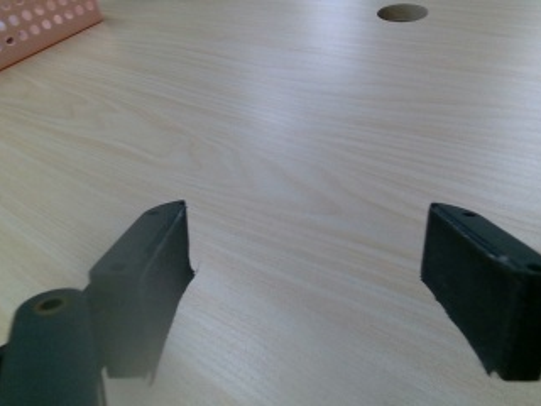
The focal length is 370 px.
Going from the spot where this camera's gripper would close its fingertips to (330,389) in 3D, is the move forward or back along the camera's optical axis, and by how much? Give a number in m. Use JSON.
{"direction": "forward", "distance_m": 0.026}

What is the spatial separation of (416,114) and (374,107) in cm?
2.9

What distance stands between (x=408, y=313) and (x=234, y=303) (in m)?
0.08

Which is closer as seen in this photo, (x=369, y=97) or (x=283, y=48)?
(x=369, y=97)

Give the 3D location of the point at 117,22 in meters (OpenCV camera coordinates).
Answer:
(-0.191, -0.225, 0.458)

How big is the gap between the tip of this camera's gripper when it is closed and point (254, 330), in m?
0.07

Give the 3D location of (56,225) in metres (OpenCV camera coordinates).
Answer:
(-0.127, 0.014, 0.218)

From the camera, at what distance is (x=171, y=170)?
241 mm

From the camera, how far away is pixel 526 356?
6.9 centimetres

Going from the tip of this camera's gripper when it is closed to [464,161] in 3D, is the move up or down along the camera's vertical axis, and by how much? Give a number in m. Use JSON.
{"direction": "up", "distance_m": 0.031}

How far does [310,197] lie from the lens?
209mm

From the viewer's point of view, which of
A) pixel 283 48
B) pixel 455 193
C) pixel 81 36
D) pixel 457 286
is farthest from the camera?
pixel 81 36

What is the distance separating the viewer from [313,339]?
0.500 feet

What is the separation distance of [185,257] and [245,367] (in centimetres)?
7.4

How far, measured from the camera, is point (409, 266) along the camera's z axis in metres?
0.17

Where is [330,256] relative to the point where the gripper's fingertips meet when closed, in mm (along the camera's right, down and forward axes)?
(20, 20, 68)

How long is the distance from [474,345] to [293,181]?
0.15 metres

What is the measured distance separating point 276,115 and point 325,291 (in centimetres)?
14.8

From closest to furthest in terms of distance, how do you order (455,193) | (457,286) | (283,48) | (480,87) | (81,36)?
(457,286) → (455,193) → (480,87) → (283,48) → (81,36)

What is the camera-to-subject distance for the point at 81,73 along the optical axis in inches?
14.31

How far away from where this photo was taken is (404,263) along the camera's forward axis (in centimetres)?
17.2

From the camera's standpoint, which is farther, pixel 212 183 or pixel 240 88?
pixel 240 88

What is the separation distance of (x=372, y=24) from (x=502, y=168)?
221mm

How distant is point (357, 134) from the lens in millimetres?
243

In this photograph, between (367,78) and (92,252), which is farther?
(367,78)

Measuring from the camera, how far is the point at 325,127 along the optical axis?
0.830 ft

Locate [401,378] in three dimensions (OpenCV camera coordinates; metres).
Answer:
(0.049, 0.066, 0.137)
